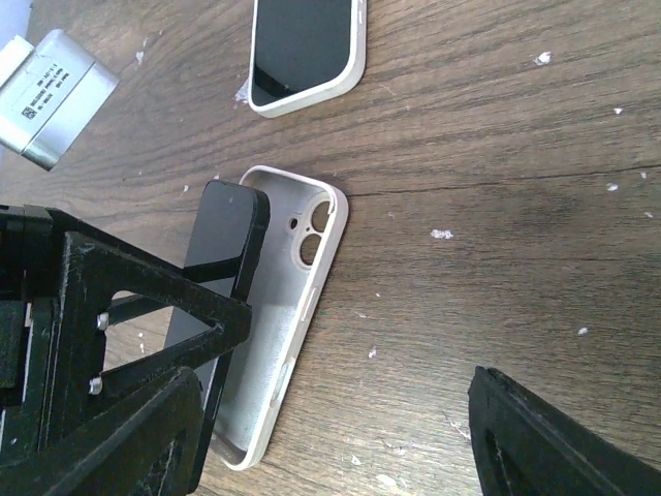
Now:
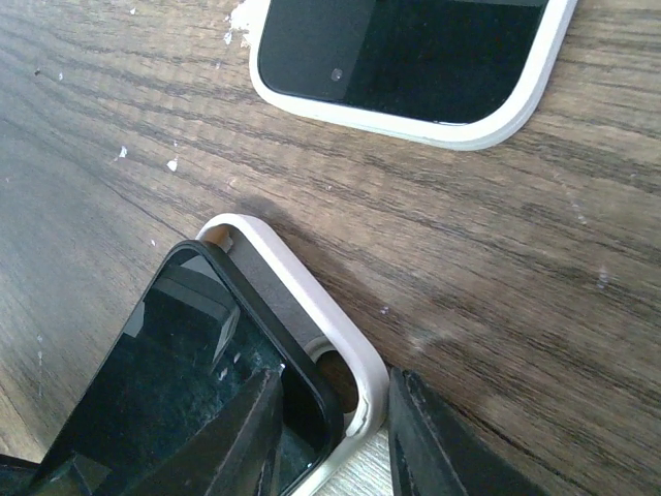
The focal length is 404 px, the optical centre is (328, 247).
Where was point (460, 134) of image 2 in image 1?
[336, 81]
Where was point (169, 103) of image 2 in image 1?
[210, 149]
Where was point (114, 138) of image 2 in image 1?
[179, 184]
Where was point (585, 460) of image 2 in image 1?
[428, 178]
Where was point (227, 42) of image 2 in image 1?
[235, 108]
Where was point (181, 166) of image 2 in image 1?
[221, 175]
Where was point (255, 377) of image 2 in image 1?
on the gripper
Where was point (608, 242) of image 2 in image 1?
[405, 96]
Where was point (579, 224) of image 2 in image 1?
[394, 96]
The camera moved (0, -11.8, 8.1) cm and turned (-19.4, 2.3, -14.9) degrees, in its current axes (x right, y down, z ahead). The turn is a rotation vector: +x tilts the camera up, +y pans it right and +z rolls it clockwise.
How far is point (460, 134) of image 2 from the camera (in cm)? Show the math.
In image 1: (336, 81)
Lens distortion: small
Without the rotation = (336, 81) rotated by (19.4, -2.3, 14.9) degrees = (393, -103)
Parallax in y = -103 − 134 = -237 px
Pixels from centre = -103 − 247 = -350 px
Depth = (focal length × move down − pixels from centre × move ahead) / parallax = (404 × (-11.8) − (-350) × 8.1) / (-237) = (-4767.2 − (-2835)) / (-237) = -1932.2 / (-237) = 8.2 cm
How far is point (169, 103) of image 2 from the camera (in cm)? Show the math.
In image 1: (210, 149)
Lens distortion: small
Without the rotation = (210, 149) rotated by (19.4, -2.3, 14.9) degrees = (225, -54)
Parallax in y = -54 − 103 = -157 px
Pixels from centre = -54 − 247 = -301 px
Depth = (focal length × move down − pixels from centre × move ahead) / parallax = (404 × (-11.8) − (-301) × 8.1) / (-157) = (-4767.2 − (-2438.1)) / (-157) = -2329.1 / (-157) = 14.8 cm
